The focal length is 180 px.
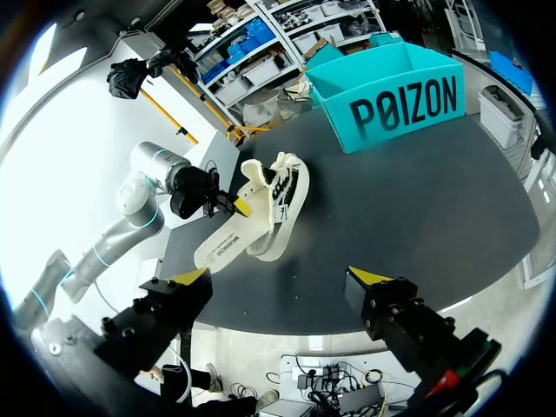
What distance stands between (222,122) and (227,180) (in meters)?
2.023

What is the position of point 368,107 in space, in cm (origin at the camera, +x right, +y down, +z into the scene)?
(18.3, -20.3, 30.0)

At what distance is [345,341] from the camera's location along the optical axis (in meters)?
0.723

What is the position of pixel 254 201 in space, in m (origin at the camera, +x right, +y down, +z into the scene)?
(-0.052, -0.012, 0.392)

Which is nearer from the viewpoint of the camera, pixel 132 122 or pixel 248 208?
pixel 248 208

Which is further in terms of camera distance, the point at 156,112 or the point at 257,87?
the point at 257,87

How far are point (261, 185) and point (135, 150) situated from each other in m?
0.375

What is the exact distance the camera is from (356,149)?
0.394m

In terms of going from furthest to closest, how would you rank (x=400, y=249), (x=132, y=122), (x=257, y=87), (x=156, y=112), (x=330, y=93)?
1. (x=257, y=87)
2. (x=156, y=112)
3. (x=132, y=122)
4. (x=330, y=93)
5. (x=400, y=249)

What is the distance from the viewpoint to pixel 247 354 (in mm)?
941

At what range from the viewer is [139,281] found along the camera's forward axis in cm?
100.8

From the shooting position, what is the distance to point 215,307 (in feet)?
1.254

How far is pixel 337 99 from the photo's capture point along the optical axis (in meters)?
0.295

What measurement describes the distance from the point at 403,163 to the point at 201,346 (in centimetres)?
179.9

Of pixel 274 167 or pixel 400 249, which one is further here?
pixel 274 167

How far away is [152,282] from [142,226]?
37.7 centimetres

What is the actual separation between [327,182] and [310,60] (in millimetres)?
1665

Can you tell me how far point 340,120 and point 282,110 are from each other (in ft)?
5.869

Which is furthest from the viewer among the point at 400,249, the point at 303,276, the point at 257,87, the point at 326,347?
the point at 257,87

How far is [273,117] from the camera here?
221.7cm

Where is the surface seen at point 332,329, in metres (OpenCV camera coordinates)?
(0.086, 0.198, 0.237)

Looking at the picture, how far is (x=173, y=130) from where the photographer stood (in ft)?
5.440

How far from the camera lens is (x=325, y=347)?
759 millimetres
